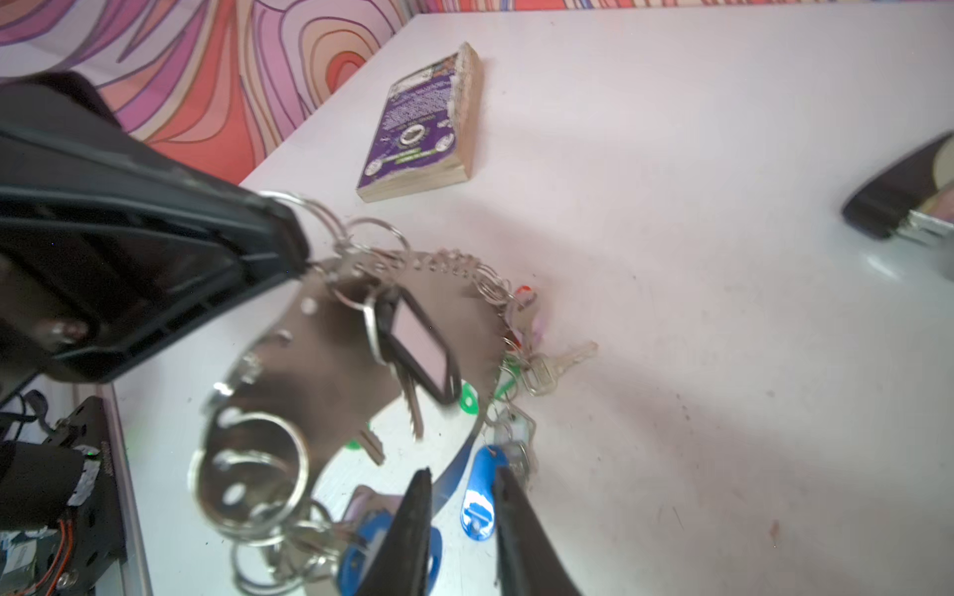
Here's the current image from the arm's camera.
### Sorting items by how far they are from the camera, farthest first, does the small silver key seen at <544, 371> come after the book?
Yes

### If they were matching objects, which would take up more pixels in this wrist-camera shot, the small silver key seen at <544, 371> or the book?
The small silver key

